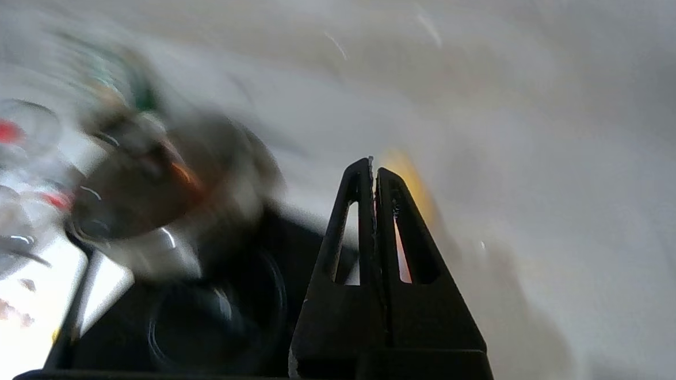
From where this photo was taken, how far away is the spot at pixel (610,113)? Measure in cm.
About 33.2 cm
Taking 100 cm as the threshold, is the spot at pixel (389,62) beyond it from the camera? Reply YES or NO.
NO
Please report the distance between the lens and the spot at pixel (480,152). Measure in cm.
About 44.2 cm
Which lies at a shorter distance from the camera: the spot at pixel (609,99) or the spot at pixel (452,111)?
The spot at pixel (609,99)
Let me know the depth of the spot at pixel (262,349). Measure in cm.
About 46.4 cm
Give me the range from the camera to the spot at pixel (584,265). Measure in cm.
About 47.8 cm
